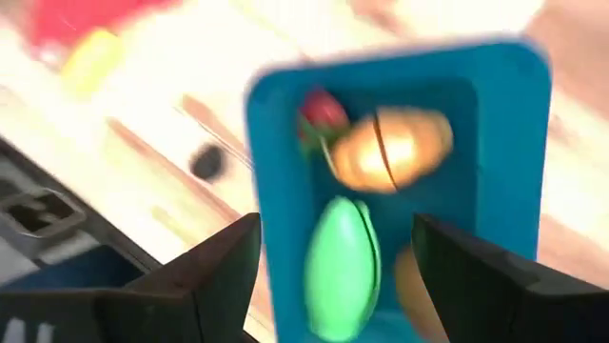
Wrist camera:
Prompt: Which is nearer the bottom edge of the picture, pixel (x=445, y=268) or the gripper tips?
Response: pixel (x=445, y=268)

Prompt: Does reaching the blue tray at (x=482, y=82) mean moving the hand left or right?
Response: right

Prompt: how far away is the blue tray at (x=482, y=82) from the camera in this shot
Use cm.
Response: 17.3 cm

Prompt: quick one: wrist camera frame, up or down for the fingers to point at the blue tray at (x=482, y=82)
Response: up

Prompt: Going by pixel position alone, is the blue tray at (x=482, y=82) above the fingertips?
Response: yes

